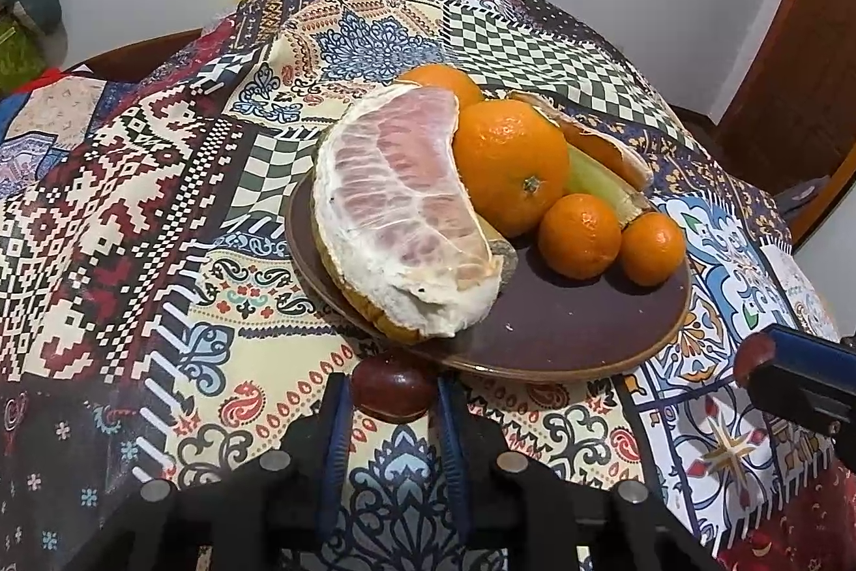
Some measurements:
[INFO] the pomelo wedge at (400, 239) - width: 5.0 centimeters
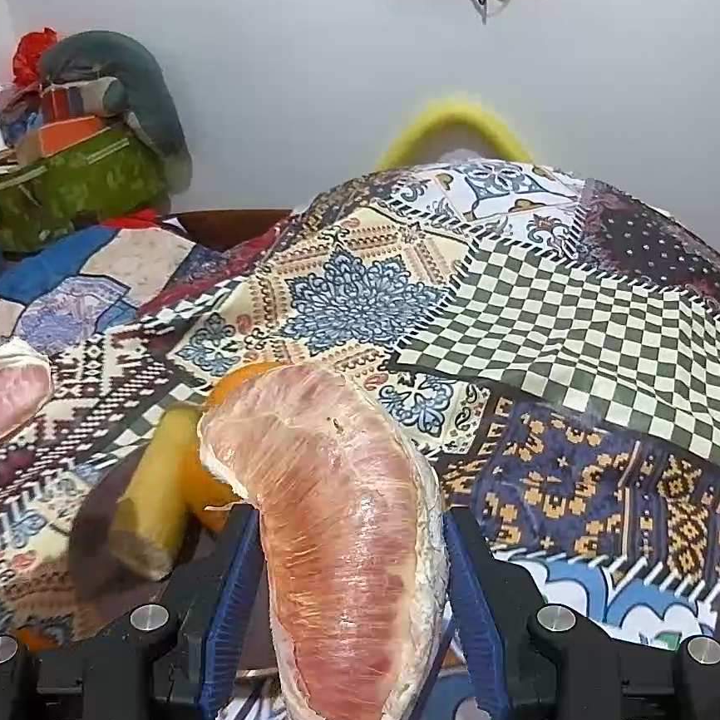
[INFO] the peeled pomelo segment at (345, 496) - width: 3.9 centimeters
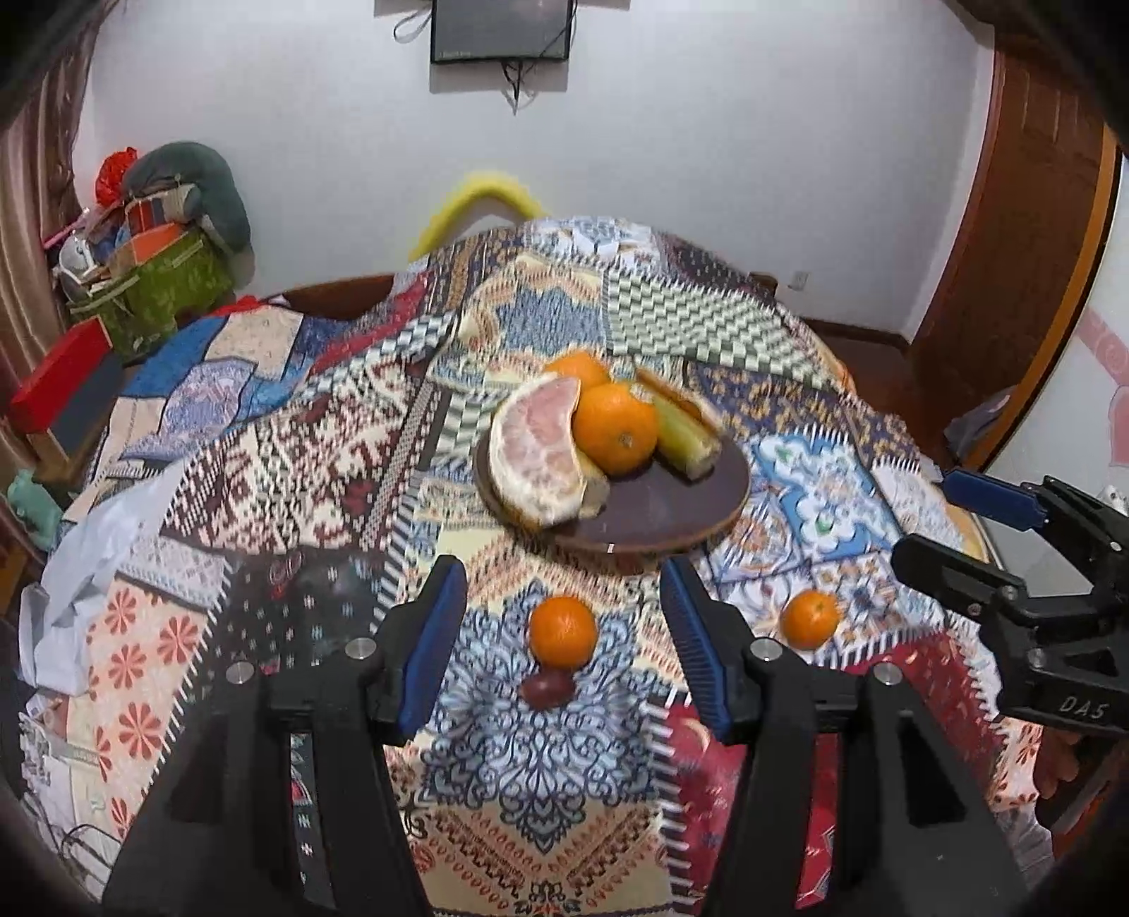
[INFO] the large pomelo wedge at (538, 479) - width: 5.1 centimeters
